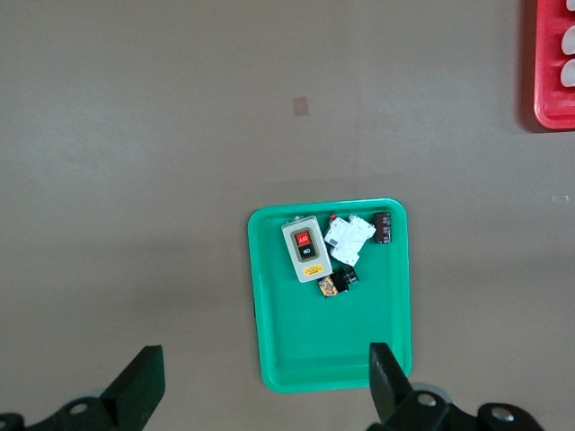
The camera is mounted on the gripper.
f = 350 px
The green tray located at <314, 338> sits 63 cm from the camera.
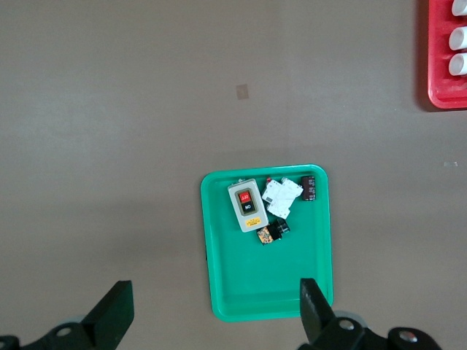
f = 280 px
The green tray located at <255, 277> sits 63 cm from the camera.
